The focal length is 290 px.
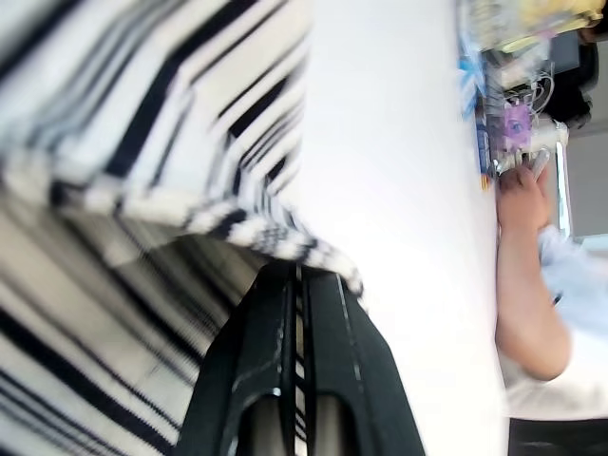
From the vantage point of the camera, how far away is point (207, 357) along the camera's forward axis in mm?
62

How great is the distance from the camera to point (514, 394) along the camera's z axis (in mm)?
514

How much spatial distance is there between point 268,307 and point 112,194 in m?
0.053

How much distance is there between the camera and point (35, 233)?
70 mm

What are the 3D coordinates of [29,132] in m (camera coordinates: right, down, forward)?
(-0.064, -0.027, 0.067)

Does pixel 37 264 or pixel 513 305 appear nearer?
pixel 37 264

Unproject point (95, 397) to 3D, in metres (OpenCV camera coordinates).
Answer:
(-0.053, 0.039, 0.074)

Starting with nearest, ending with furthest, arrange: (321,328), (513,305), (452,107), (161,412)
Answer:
(321,328) → (161,412) → (452,107) → (513,305)

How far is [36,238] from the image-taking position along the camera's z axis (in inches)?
2.74

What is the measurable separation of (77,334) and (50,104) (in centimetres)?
5.9

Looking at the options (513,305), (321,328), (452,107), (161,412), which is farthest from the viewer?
(513,305)

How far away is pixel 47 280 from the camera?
71 millimetres

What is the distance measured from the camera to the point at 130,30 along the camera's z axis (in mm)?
84

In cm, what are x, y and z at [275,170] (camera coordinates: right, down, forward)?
(-1.0, -3.0, 11.4)

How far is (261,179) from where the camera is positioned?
10.4 centimetres

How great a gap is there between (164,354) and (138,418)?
1.8cm

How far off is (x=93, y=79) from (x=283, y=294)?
74 millimetres

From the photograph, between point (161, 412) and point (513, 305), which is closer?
point (161, 412)

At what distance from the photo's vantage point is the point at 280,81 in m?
0.119

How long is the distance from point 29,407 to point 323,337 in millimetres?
70

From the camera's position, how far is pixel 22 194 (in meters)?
0.068

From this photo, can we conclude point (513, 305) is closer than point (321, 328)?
No
